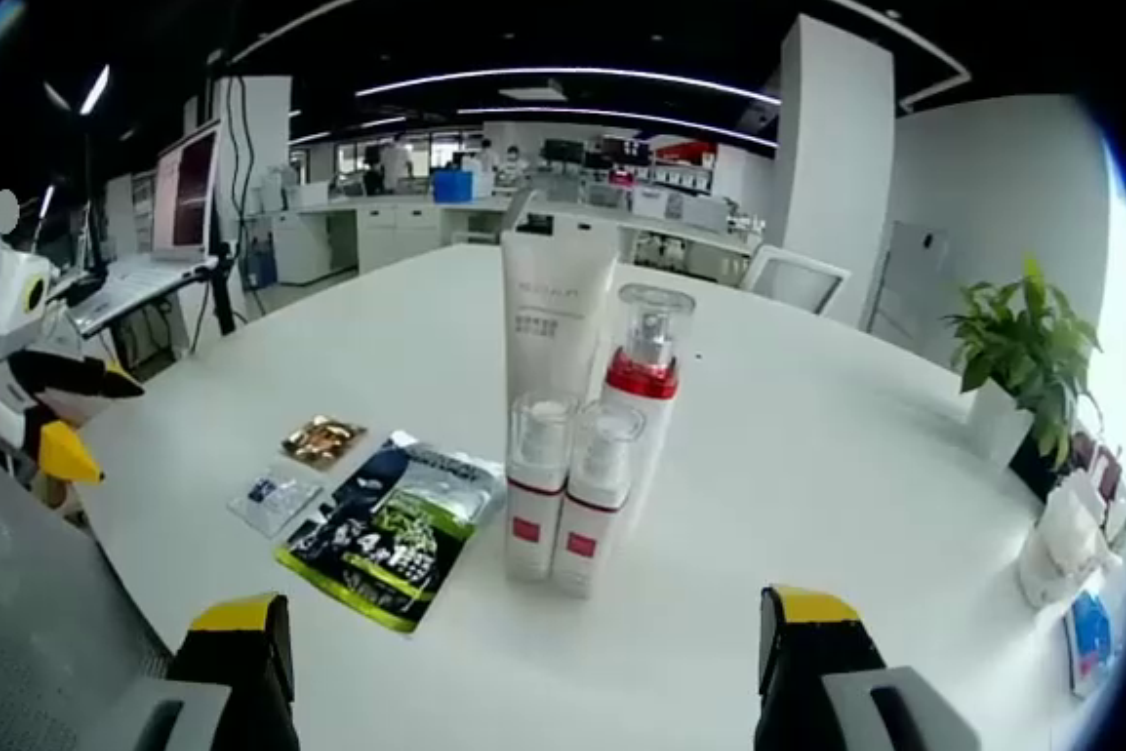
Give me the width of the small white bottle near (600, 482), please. 2.7 cm
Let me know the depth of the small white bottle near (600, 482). 18.1 cm
